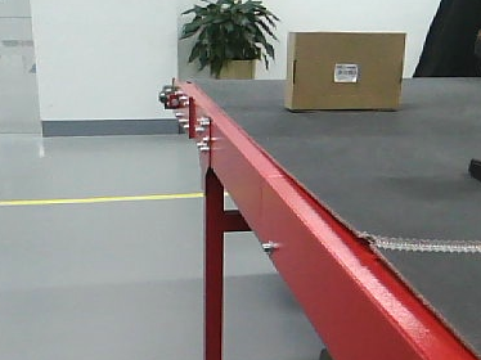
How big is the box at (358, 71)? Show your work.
Physical span ≈ 19.0 cm
Endpoints: (287, 71), (401, 71)
Span in pixels = 401 - 287 = 114 px
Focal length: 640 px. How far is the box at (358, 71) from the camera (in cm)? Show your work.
Distance from the camera = focal length * physical span / span in pixels = 640 * 19.0 / 114 = 106.7 cm
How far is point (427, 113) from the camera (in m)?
1.030
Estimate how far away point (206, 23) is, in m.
4.169
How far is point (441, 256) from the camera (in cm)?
56.7
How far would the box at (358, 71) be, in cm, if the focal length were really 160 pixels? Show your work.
Distance from the camera = focal length * physical span / span in pixels = 160 * 19.0 / 114 = 26.7 cm
